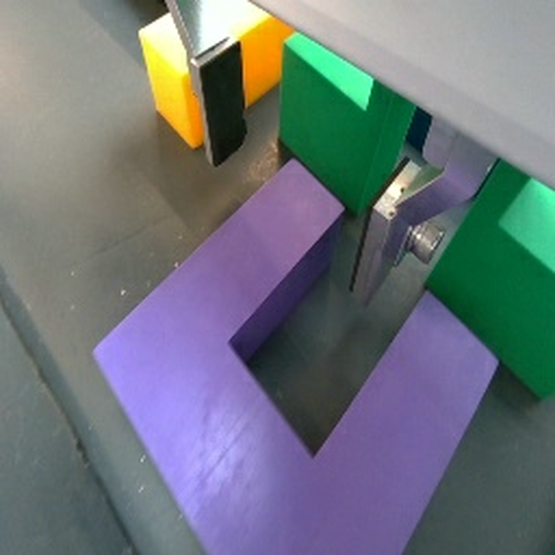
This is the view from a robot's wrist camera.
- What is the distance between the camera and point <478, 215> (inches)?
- 4.9 inches
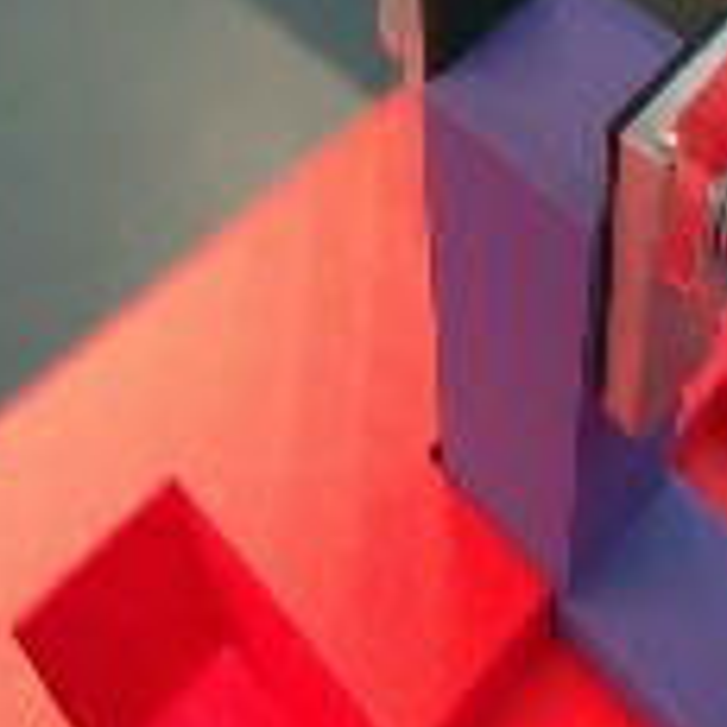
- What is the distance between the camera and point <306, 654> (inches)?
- 6.7 inches
